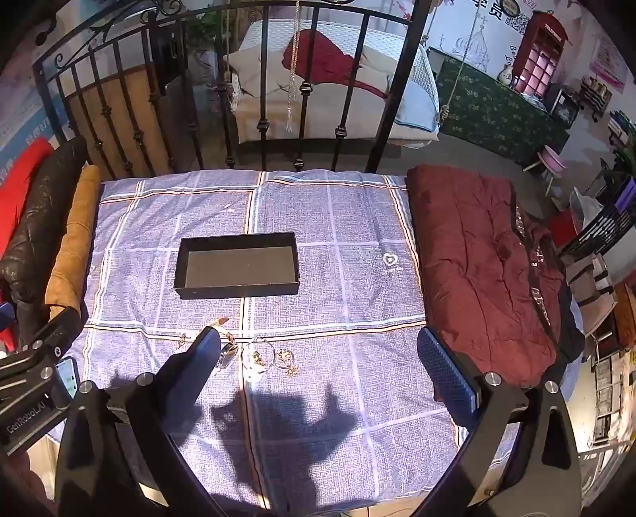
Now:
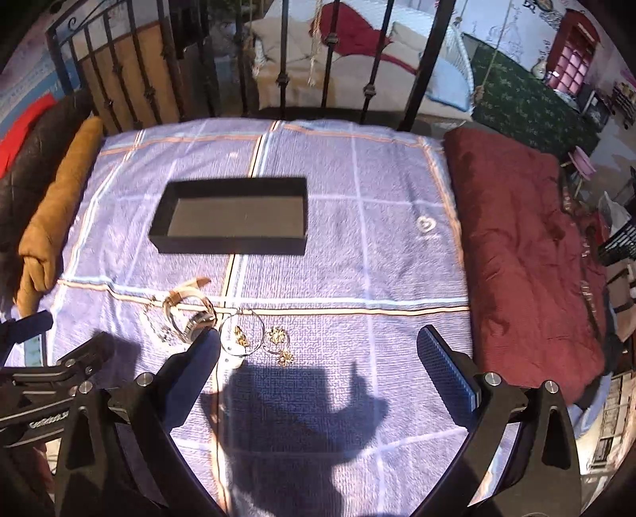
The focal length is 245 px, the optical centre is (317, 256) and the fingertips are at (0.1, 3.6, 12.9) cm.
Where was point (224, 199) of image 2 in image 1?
[228, 251]
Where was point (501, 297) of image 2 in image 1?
[451, 312]
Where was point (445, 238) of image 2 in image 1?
[406, 269]
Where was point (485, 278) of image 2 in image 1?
[438, 299]
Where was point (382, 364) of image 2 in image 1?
[362, 368]
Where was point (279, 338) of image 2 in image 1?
[286, 357]
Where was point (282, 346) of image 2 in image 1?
[289, 362]
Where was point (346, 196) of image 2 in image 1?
[325, 242]
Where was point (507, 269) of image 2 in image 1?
[456, 290]
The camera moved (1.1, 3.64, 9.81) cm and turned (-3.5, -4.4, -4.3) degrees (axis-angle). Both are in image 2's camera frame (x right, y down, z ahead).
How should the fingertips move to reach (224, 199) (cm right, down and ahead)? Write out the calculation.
Same point in image 1: (228, 251)
Lens distortion: too large to triangulate
Depth by eye ~ 33.0 cm
Right of the camera ~ -13.4 cm
Down from the camera ~ -8.2 cm
From the fingertips = (right, down, depth) - fingertips = (-13.4, -8.2, 33.0) - (0.1, 3.6, 12.9) = (-13.5, -11.8, 20.1) cm
Is that point where the fingertips would close? no
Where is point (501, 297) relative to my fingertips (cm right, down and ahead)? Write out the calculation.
Same point in image 1: (451, 312)
Lens distortion: too large to triangulate
Depth by eye ~ 22.8 cm
Right of the camera ~ 22.0 cm
Down from the camera ~ 4.8 cm
From the fingertips = (right, down, depth) - fingertips = (22.0, 4.8, 22.8) - (0.1, 3.6, 12.9) = (21.9, 1.2, 9.9) cm
Is that point where the fingertips would close? no
